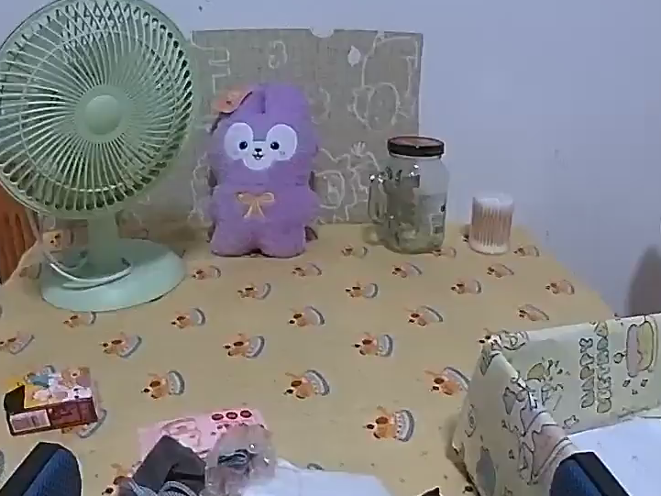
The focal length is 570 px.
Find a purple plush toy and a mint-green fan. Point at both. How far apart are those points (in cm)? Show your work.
Purple plush toy: at (263, 143), depth ~ 69.4 cm
Mint-green fan: at (85, 90), depth ~ 45.6 cm
Difference across the image ~ 14.1 cm
Depth difference = 69.4 - 45.6 = 23.8 cm
Straight-line distance = sqrt(difference across the image**2 + depth difference**2) = sqrt(14.1**2 + 23.8**2) = 27.7 cm
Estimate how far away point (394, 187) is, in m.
0.709
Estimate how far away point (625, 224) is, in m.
0.881
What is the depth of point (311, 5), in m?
0.703
